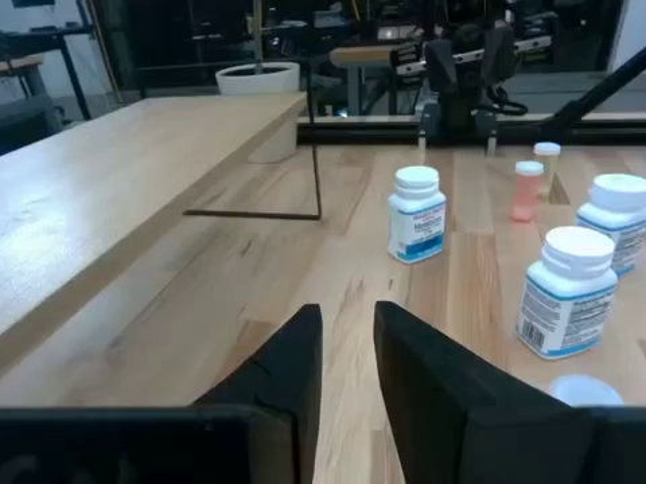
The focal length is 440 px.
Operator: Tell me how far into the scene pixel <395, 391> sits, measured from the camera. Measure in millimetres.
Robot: about 86 mm
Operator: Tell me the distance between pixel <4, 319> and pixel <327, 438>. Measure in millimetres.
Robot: about 190 mm
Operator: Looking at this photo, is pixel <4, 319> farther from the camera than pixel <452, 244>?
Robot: no
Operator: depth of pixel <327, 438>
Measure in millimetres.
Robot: about 266 mm
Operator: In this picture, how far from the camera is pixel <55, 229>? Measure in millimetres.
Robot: about 207 mm
